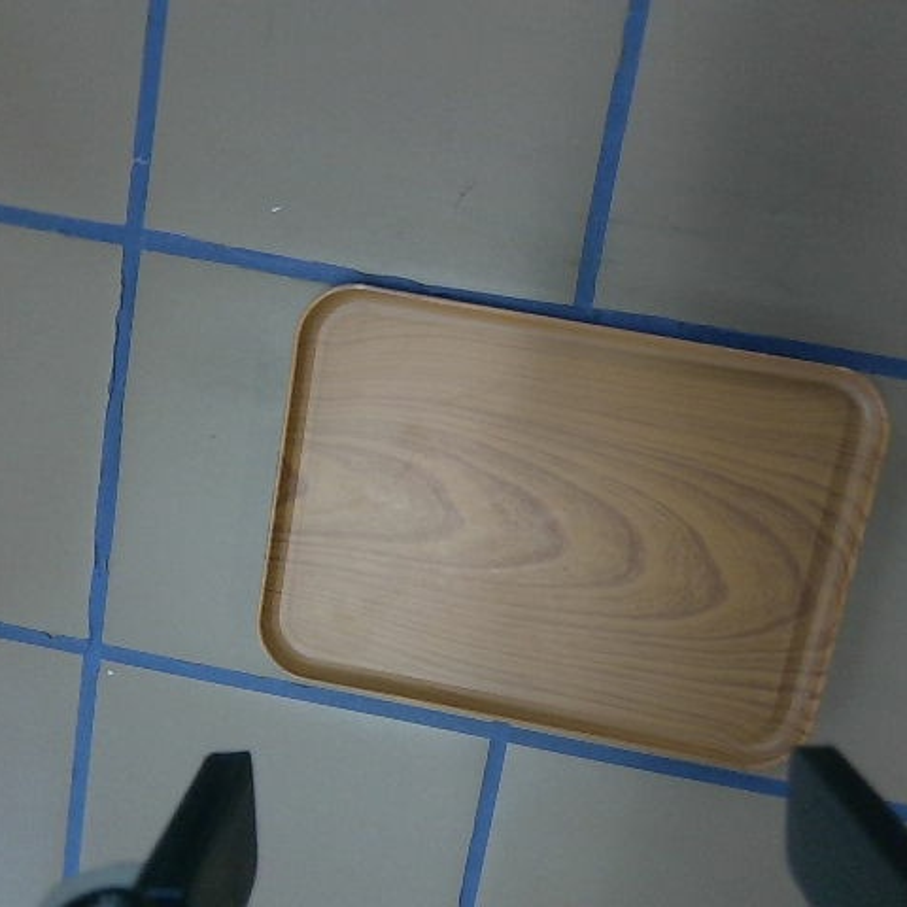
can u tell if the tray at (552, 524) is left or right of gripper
Hmm, right.
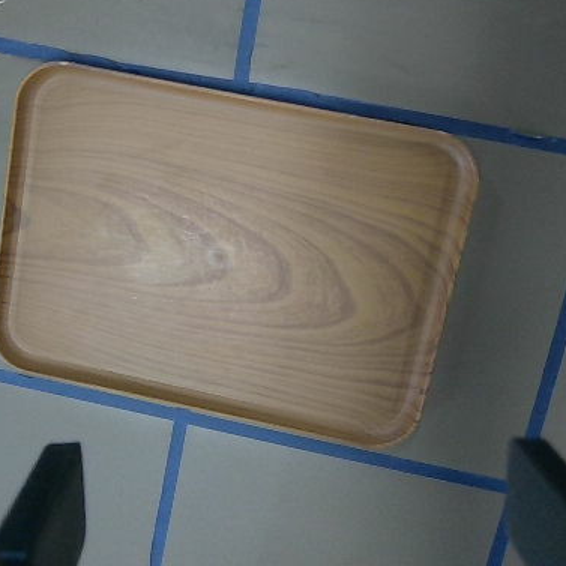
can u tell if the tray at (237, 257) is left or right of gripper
Hmm, left.
